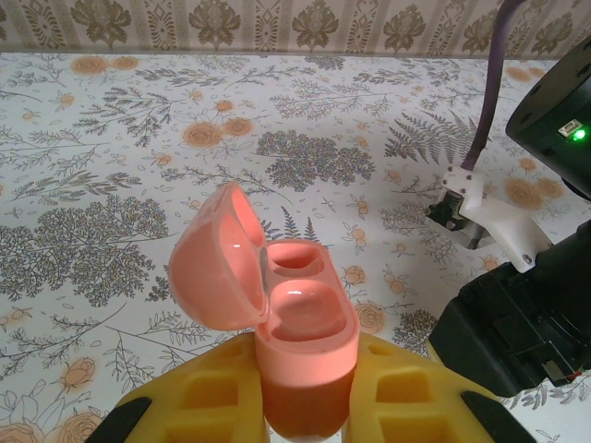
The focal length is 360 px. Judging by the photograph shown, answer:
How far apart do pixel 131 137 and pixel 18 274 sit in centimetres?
16.9

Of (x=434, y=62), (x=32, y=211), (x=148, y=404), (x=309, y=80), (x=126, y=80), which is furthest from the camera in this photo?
(x=434, y=62)

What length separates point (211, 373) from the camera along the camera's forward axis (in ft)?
0.232

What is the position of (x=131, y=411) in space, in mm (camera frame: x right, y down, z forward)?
(-28, 32, 60)

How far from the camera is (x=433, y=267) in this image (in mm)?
336

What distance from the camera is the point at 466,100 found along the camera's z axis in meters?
0.503

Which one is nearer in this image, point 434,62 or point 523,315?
point 523,315

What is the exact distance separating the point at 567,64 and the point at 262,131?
0.299 metres

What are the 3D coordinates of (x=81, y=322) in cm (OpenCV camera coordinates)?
(-16.2, 7.5, 26.6)

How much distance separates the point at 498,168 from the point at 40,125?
513 mm

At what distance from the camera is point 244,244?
81 mm

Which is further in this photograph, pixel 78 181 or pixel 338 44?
pixel 338 44

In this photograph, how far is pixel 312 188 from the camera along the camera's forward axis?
0.370 meters

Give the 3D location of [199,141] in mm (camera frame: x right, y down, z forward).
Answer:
(-106, -87, 387)

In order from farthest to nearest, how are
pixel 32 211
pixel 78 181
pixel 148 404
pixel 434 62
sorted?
pixel 434 62 → pixel 78 181 → pixel 32 211 → pixel 148 404

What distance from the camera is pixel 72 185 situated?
333 millimetres

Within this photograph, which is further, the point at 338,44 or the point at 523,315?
the point at 338,44

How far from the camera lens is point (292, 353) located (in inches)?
2.53

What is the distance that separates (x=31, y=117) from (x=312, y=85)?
0.322m

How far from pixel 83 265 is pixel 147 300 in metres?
0.063

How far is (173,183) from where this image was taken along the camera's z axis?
35.1cm

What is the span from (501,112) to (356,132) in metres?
0.230

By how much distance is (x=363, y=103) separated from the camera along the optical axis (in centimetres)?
46.5
